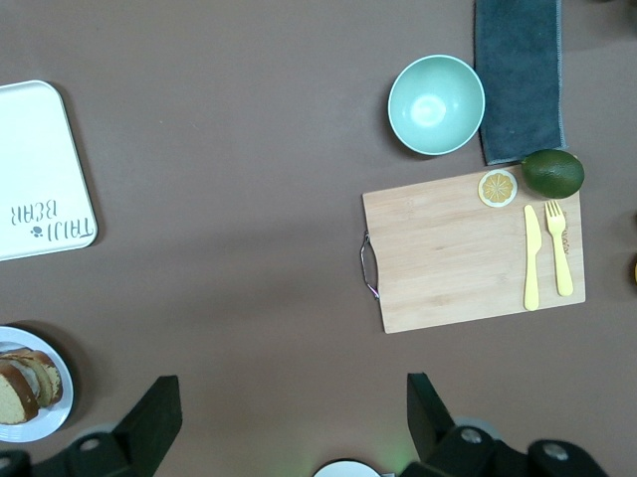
Turned upside down by a half turn, would the image show the pale round plate at [30, 431] in its left half?
no

Because of the pale round plate at [30, 431], which side of the frame is the safe lane, left or right?
right

